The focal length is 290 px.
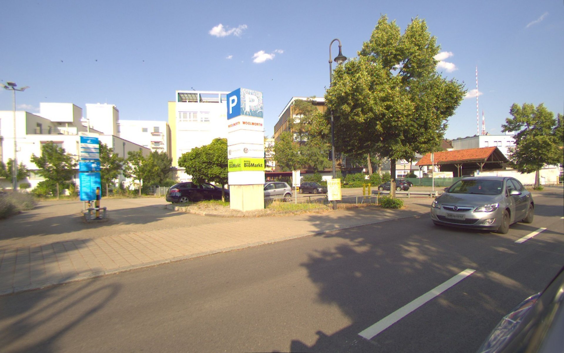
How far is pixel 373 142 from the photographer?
11.9 metres

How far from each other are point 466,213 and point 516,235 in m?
1.13

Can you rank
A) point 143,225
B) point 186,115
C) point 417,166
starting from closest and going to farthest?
point 143,225 < point 186,115 < point 417,166

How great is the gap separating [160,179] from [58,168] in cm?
1756

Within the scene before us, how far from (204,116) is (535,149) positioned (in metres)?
48.9

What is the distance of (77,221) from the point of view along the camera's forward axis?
1024cm

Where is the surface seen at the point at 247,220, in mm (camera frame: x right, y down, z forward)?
(-961, 1425, 9118)

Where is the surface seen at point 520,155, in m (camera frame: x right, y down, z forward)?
(21.97, -1.53, 26.41)

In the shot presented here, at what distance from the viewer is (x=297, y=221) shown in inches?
356

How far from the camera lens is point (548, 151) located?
77.6 feet

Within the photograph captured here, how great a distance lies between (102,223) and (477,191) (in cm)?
1202

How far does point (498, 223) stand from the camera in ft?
23.6

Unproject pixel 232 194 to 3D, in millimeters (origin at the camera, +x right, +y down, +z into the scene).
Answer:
(-1795, 796, 11464)

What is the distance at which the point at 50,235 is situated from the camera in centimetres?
701

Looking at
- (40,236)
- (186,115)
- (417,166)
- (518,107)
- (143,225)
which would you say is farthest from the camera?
(417,166)

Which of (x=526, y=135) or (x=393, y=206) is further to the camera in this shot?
(x=526, y=135)

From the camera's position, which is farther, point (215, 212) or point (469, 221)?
point (215, 212)

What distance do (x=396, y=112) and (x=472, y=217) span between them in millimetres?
4456

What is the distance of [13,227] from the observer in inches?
352

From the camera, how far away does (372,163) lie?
7448 centimetres

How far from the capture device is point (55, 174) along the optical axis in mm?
31705

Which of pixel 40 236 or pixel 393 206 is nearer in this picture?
pixel 40 236

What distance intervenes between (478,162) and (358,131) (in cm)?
5656
